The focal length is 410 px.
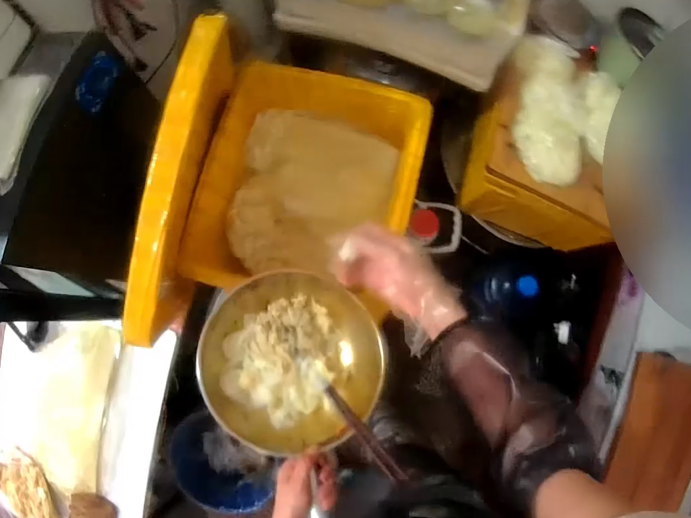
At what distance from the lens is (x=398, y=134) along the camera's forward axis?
776 millimetres

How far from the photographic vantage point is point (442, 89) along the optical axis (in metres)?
0.94

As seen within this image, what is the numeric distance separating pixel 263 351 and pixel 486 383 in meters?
0.29

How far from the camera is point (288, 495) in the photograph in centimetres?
41.2

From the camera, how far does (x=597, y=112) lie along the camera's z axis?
641 millimetres

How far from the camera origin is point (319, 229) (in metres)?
0.78

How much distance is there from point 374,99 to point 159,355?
0.68m

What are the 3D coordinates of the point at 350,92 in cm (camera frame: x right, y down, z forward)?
(0.9, -32.0, 73.1)

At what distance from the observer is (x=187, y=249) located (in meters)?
0.69

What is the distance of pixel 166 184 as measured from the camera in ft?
1.45

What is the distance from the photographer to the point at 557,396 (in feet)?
1.25

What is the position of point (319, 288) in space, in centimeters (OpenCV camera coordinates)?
(-3.7, 4.1, 57.5)

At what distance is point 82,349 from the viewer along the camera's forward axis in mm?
722

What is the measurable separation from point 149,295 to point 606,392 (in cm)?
75.6

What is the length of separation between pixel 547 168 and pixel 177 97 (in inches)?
22.35

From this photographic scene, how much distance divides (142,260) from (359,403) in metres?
0.34

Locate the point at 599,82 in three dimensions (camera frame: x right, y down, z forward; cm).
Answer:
(49.2, -36.2, 63.2)

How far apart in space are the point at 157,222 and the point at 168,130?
0.11m
